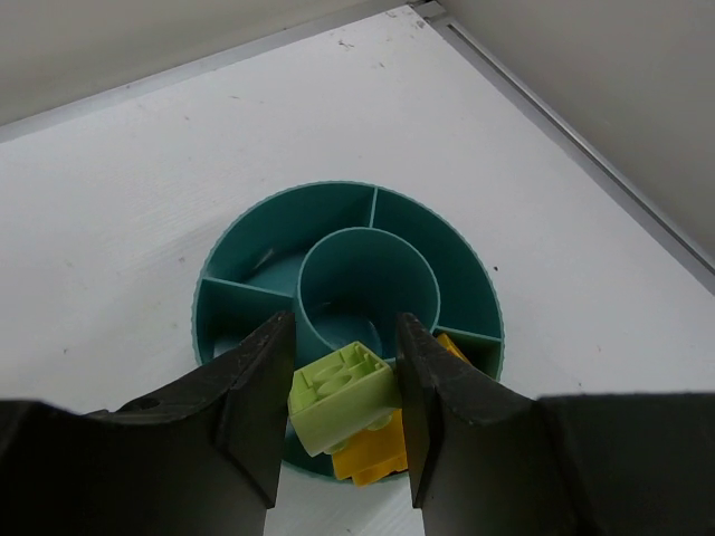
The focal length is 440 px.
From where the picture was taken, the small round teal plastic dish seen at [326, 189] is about 23.4 cm away.
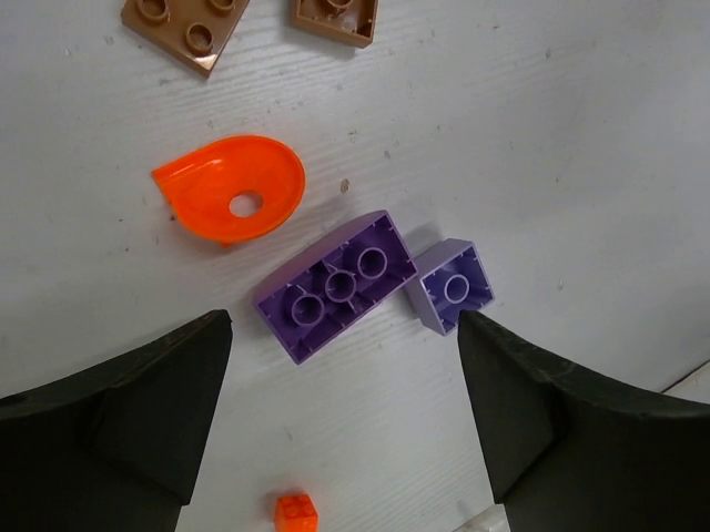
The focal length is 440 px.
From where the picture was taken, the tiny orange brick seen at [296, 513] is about 19.3 cm away.
